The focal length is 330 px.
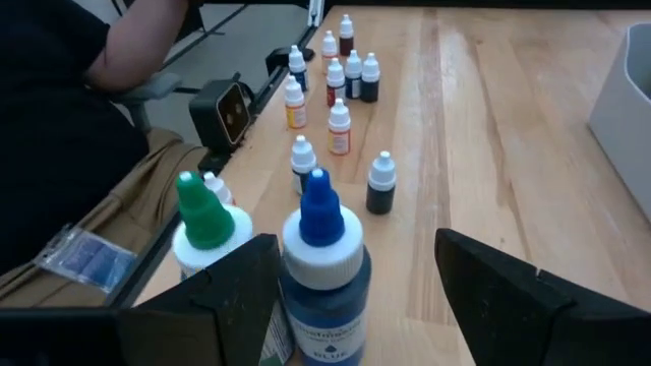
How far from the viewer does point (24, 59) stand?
0.471 m

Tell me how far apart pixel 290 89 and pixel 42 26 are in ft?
1.685

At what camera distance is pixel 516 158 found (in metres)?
0.273

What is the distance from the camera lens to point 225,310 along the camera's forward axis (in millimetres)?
63

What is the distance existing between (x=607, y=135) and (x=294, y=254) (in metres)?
0.296

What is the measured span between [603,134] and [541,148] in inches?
1.97

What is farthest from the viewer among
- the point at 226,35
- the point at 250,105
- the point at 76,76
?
the point at 226,35

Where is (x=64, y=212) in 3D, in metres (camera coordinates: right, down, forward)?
(-0.375, 0.040, 0.467)

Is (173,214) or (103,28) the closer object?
(173,214)

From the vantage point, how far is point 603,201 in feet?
0.771

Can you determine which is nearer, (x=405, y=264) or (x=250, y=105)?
(x=405, y=264)

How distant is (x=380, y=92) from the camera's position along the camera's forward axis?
36.5 cm

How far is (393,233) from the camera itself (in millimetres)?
224

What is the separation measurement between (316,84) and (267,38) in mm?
2582

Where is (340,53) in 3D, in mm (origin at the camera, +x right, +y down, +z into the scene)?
(17, -175, 439)

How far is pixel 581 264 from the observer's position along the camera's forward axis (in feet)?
0.656

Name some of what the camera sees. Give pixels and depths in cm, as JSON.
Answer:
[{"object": "green-capped bottle", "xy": [205, 226], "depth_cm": 10.0}, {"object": "blue-capped bottle", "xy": [323, 268], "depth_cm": 10.3}]

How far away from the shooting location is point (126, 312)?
0.126ft
